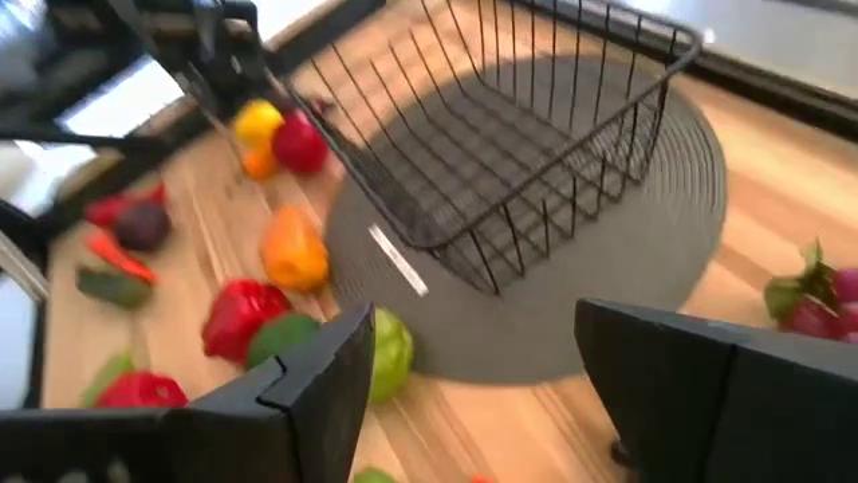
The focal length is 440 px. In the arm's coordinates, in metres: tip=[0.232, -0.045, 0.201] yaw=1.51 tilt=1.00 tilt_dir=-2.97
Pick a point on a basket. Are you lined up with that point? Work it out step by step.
Basket: pixel (538, 121)
Where the gripper would land if lowered straight down: (569, 452)
Error right in the picture ≈ 0.020 m, ignoring height (the point only appears left of the landing spot because of the viewpoint)
Error up in the picture ≈ 0.311 m
Picture right, in the arm's axes = (cos(yaw), sin(yaw)) = (cos(1.51), sin(1.51)) = (0.061, 0.998)
Picture up, in the arm's axes = (-sin(yaw), cos(yaw)) = (-0.998, 0.061)
Move = error right × picture right + error up × picture up = 0.020 × (0.061, 0.998) + 0.311 × (-0.998, 0.061) = (-0.309, 0.039) m
Target = tip + move = (0.232, -0.045) + (-0.309, 0.039) = (-0.077, -0.006) m
Length of the move = √((-0.309)² + 0.039²) = 0.311 m
Lined up (within 0.02 m)? 0.311 ≥ 0.02, so no
